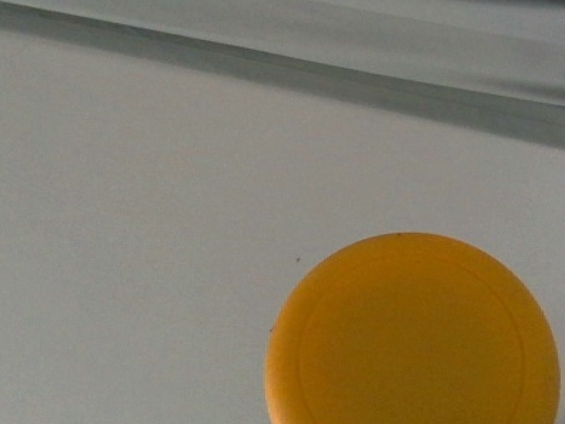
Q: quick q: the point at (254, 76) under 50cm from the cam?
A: Nope.
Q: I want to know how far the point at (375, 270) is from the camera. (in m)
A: About 0.069m.
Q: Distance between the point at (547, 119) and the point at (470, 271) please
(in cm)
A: About 84.8cm.
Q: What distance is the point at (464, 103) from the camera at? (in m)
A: About 0.835m.
